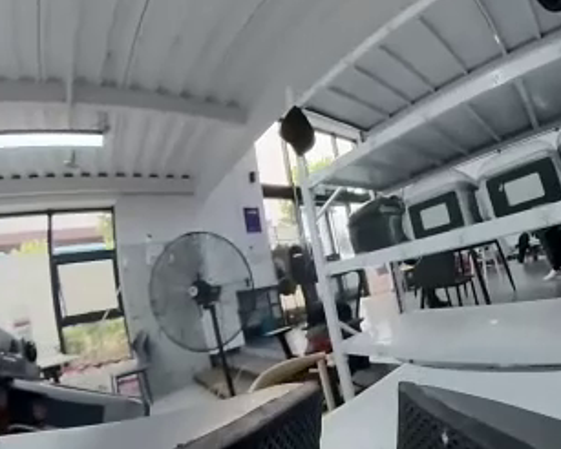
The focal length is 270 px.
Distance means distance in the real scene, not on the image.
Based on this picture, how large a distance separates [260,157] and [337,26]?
3411 millimetres

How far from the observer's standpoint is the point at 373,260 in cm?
96.1

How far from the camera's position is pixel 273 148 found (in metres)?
5.33

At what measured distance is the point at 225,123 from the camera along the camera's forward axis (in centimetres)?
278.0

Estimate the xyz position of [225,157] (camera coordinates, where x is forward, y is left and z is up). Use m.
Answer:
(3.436, 0.682, 0.812)

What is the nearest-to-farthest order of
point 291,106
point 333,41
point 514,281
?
1. point 291,106
2. point 333,41
3. point 514,281

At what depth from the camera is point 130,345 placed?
337.4 cm

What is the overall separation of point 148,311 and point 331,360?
266.7 centimetres

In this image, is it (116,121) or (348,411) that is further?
(116,121)

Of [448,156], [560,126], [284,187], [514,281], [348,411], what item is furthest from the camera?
[284,187]

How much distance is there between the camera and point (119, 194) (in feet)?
12.50

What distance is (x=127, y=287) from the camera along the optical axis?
3240 millimetres

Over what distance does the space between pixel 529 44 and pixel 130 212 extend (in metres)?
4.42

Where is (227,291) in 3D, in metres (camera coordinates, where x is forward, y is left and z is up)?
(1.903, 0.375, -0.452)

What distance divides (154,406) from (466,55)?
12.925 feet

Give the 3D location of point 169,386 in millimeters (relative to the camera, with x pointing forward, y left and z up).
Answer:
(3083, 1455, -1917)

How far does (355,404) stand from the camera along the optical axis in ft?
1.82

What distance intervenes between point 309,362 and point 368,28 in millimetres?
2081

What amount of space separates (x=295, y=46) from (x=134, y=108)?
1451 mm

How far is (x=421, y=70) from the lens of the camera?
1125mm

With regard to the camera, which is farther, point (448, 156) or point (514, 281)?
point (514, 281)

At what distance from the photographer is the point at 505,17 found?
73.2 centimetres

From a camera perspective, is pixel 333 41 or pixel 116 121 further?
pixel 116 121
